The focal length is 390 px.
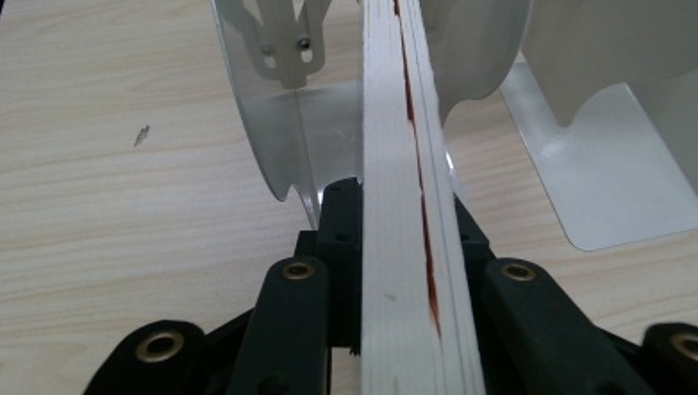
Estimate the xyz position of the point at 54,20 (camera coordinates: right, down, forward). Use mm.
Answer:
(-219, -132, 287)

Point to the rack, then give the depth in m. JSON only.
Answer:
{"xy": [618, 184], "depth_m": 0.227}

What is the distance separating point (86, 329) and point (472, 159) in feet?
0.761

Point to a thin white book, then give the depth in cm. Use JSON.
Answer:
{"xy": [411, 201], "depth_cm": 7.9}

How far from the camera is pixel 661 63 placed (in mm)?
153

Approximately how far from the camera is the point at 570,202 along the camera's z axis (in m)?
0.223

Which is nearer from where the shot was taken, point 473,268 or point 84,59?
point 473,268

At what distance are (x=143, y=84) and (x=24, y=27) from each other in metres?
0.113

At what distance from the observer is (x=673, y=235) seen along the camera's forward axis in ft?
0.703

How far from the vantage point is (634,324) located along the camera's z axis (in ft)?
0.643

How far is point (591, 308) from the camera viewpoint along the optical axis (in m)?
0.199

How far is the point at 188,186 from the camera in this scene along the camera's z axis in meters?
0.231

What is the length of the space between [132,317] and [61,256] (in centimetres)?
5.8

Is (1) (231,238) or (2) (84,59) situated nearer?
(1) (231,238)

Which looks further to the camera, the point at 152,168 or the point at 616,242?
the point at 152,168

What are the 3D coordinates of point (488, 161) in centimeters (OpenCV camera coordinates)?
(8.5, -2.2, 23.5)

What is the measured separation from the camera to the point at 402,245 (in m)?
0.073

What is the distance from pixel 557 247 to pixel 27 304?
28.7 centimetres

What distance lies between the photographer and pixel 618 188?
0.226 m
